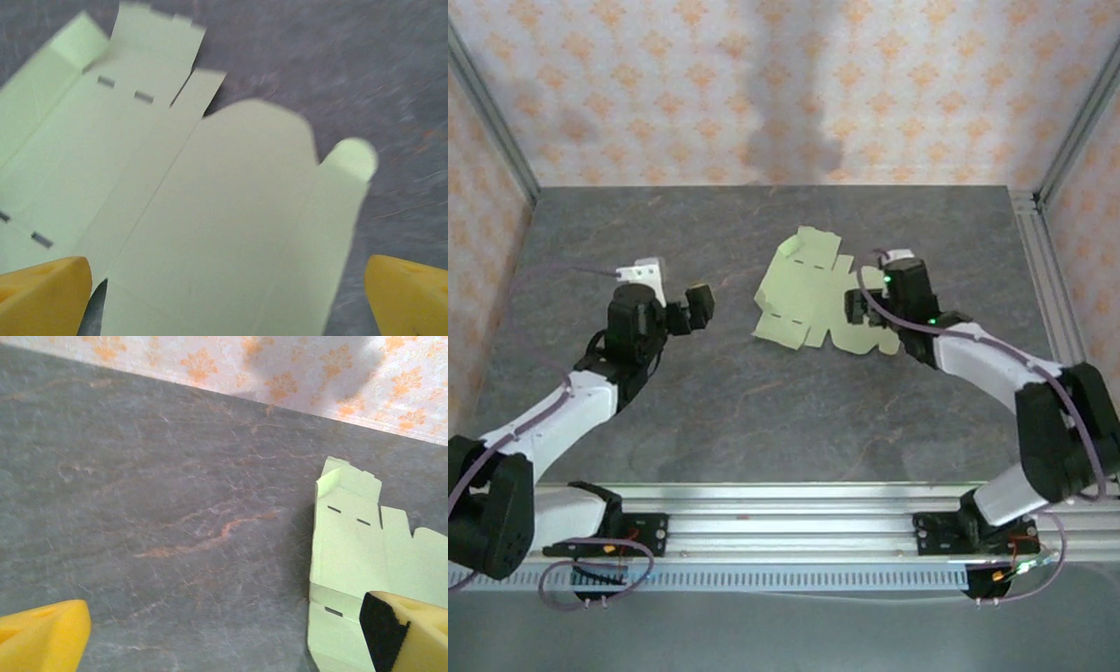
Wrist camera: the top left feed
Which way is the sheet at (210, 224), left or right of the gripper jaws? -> Left.
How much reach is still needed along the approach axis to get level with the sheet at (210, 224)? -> 95 millimeters.
